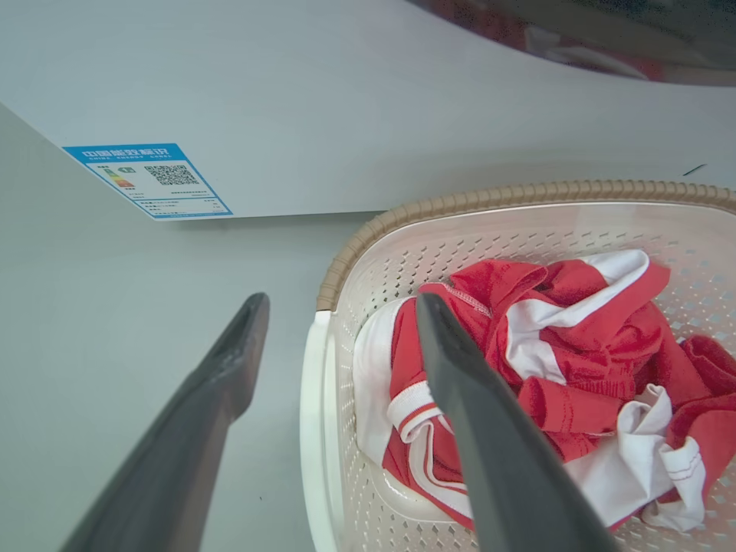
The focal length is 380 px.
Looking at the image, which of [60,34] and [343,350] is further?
[343,350]

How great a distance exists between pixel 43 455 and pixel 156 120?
1.041 feet

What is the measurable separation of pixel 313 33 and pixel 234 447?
312 millimetres

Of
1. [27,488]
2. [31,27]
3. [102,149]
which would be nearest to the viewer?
[31,27]

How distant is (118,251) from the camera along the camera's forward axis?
0.355 meters

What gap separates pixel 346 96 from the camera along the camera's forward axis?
0.199 meters

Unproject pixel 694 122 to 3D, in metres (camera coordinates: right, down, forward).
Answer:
(0.213, -0.100, 0.250)

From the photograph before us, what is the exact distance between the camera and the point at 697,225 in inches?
9.45

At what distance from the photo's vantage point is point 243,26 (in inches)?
5.99

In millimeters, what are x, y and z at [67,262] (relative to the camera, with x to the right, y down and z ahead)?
(-300, -14, 347)

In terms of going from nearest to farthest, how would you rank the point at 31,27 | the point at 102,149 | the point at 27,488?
the point at 31,27 → the point at 102,149 → the point at 27,488

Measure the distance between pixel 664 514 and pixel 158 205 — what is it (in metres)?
0.427

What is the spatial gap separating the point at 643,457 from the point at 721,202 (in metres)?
0.157

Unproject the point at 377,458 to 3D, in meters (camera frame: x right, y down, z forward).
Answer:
(0.007, 0.128, 0.257)

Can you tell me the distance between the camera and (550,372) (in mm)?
253

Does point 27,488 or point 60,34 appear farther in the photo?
point 27,488

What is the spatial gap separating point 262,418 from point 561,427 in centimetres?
23.6

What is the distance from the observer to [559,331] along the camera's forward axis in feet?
0.852

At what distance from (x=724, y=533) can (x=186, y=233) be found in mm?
478

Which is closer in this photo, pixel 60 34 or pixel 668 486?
pixel 60 34

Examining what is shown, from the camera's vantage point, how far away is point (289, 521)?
11.89 inches

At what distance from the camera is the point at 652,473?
0.739 feet

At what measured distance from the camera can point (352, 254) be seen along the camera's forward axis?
0.672 ft
